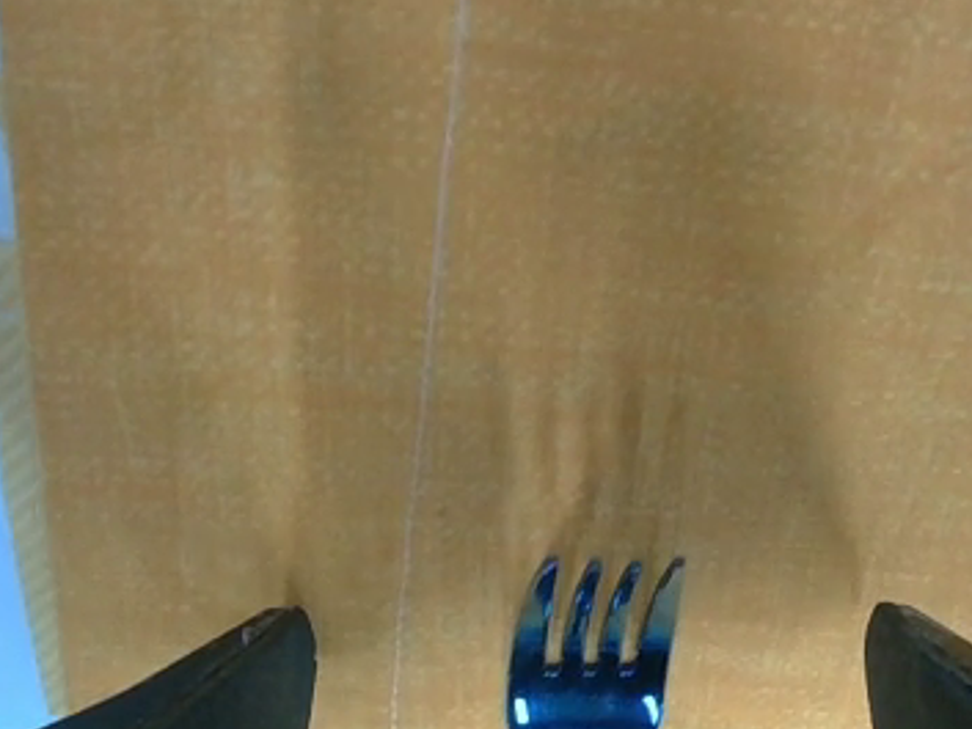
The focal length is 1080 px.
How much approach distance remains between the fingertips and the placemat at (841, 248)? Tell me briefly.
Approx. 24 mm.
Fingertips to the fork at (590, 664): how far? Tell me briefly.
The fingertips are 12 mm from the fork at (590, 664).
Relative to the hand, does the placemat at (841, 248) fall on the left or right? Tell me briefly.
Going by the photo, right.
